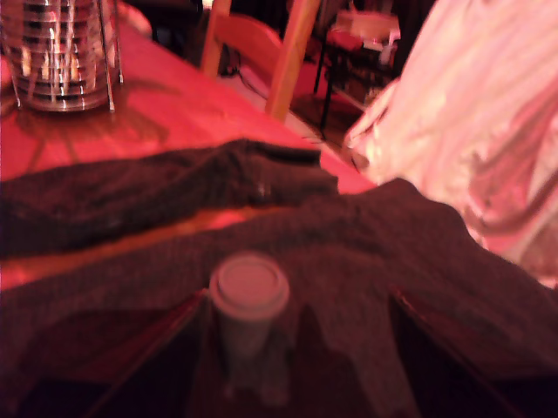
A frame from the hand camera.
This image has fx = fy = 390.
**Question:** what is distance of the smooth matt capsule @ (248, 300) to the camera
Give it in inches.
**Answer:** 6.6 inches

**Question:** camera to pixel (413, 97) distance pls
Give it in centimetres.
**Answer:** 47.3 centimetres

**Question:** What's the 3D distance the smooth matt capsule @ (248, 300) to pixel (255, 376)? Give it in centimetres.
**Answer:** 3.8 centimetres

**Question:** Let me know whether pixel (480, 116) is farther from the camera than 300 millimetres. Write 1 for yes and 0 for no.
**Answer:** 1

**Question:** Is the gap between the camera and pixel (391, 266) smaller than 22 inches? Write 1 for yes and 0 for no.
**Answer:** 1

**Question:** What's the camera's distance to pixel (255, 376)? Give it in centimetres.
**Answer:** 17.8 centimetres

